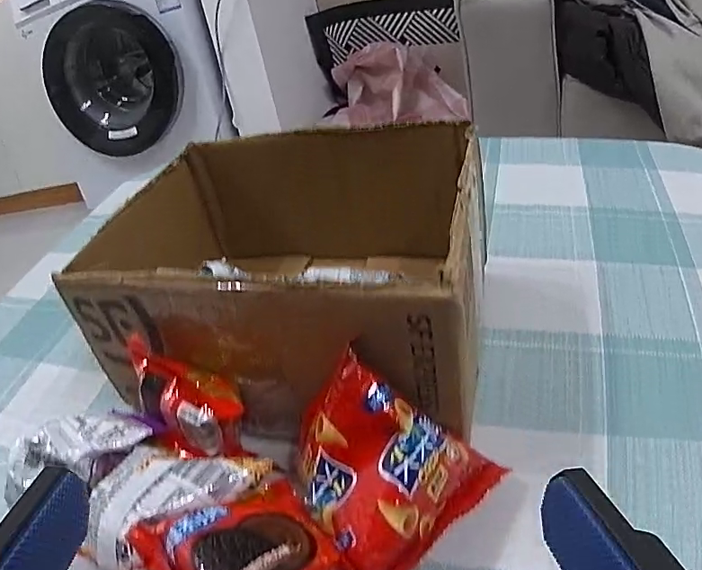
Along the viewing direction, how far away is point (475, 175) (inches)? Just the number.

11.0

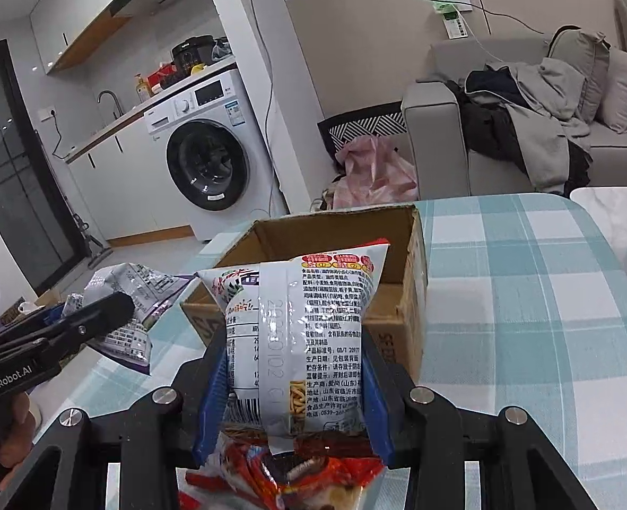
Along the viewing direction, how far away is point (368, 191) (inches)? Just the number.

62.2

